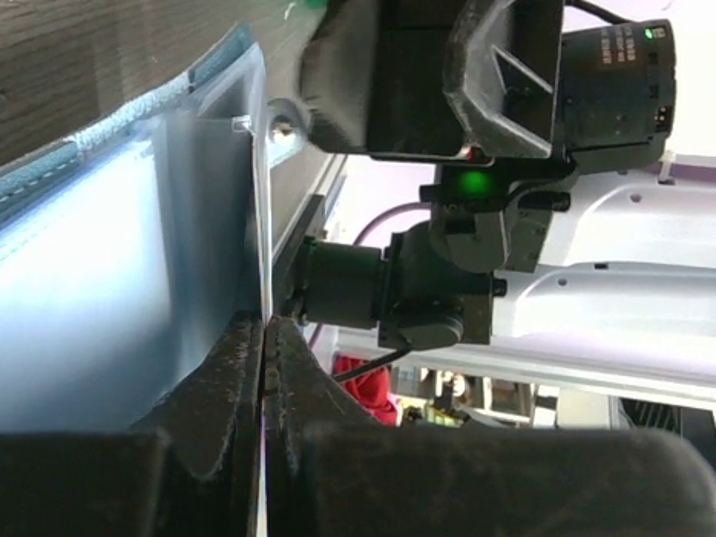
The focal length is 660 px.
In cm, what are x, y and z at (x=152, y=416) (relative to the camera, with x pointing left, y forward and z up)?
(2.7, 8.5, -1.9)

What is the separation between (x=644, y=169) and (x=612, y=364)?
583mm

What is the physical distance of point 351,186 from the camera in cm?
78.2

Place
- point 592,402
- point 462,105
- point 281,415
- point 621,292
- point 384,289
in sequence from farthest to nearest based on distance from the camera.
1. point 592,402
2. point 384,289
3. point 621,292
4. point 462,105
5. point 281,415

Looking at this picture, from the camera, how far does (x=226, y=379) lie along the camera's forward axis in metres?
0.099

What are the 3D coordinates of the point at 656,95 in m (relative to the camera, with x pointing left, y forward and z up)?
(-0.132, 0.313, 0.078)

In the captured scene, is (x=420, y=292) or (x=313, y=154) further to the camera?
(x=313, y=154)

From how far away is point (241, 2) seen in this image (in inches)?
12.25

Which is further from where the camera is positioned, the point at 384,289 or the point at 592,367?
the point at 592,367

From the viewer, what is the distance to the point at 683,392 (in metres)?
0.912

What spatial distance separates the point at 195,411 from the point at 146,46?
16.3 centimetres

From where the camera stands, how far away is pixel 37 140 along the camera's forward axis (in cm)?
15.6

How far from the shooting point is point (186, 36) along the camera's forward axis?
0.804 feet

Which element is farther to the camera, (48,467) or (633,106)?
(633,106)

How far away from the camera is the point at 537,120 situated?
23.5 cm

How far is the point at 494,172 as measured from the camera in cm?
36.7

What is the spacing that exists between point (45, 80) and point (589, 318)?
38.4 centimetres

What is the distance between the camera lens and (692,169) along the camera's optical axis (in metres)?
0.383

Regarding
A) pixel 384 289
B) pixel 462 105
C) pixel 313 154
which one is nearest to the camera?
pixel 462 105

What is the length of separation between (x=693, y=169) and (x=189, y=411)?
36.6 centimetres

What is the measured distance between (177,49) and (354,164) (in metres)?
0.549

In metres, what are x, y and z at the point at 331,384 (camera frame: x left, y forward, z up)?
(0.004, 0.100, -0.017)
